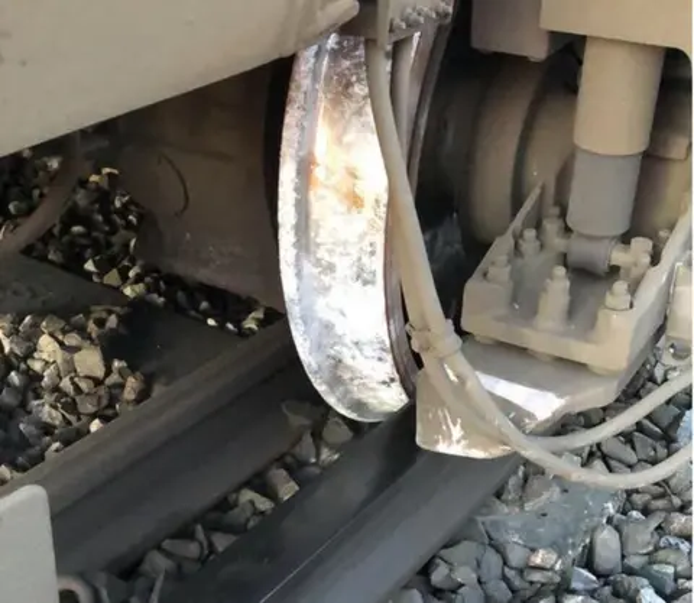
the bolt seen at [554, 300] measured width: 3 cm
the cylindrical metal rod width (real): 8 cm
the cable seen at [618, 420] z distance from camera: 193 cm
